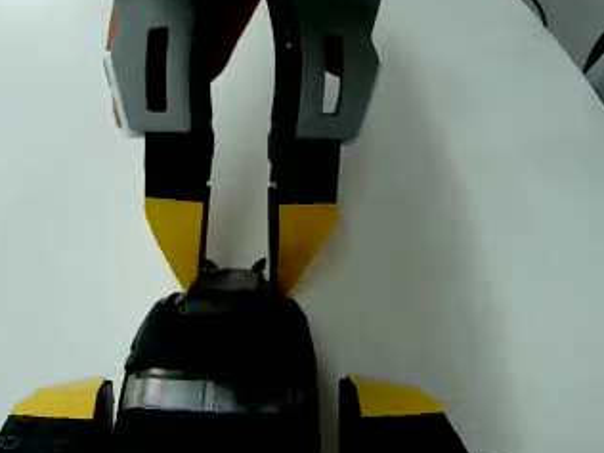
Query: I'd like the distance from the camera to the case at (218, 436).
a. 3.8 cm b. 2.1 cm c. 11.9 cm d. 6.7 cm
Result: d
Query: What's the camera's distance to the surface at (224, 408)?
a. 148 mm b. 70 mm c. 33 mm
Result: b
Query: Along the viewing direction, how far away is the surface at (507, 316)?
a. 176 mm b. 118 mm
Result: a
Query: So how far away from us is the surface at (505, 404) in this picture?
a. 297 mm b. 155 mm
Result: b
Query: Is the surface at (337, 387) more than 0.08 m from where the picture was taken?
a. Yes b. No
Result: a
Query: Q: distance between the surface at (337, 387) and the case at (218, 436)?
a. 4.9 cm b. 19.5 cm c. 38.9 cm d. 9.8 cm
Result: d
